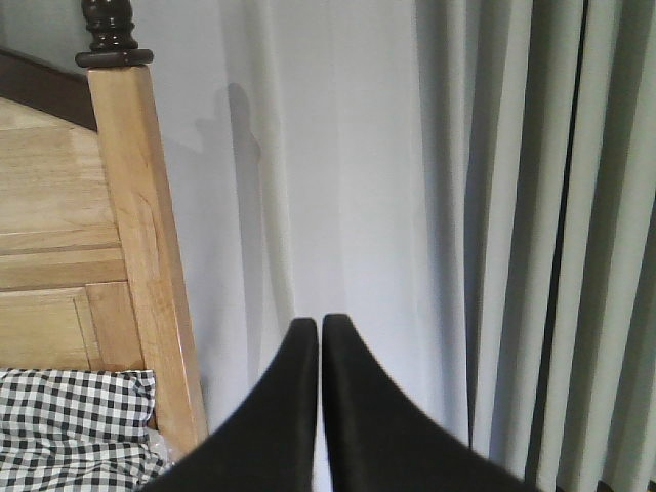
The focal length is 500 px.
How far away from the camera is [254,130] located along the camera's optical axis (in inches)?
31.31

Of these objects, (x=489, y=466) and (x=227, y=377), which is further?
(x=227, y=377)

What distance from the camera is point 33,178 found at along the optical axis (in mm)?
693

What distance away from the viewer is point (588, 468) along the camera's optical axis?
1.105 m

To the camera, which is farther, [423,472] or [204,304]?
[204,304]

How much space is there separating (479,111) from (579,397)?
0.645m

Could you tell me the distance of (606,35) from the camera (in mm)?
801

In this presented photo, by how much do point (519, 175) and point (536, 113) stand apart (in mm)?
118

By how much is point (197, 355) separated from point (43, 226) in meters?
0.327

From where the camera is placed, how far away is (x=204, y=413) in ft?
2.790

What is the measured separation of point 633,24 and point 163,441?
1.008m

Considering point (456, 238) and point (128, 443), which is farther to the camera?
point (456, 238)

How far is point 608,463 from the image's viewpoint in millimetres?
1170

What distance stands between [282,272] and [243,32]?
1.197ft

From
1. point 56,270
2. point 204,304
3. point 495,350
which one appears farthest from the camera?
point 495,350

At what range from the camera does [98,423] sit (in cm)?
73.4

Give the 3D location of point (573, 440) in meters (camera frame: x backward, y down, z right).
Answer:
(-1.102, 0.463, 0.547)

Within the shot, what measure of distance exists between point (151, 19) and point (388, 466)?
0.817 meters

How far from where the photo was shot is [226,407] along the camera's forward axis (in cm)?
89.2

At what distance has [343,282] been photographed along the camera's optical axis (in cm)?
84.8

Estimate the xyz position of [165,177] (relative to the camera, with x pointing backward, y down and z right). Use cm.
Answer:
(-71.8, -6.6, -21.5)

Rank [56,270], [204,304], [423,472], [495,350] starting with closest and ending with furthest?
[423,472], [56,270], [204,304], [495,350]

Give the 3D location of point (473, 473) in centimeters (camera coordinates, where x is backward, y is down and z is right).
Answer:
(-6.1, 3.0, 1.8)
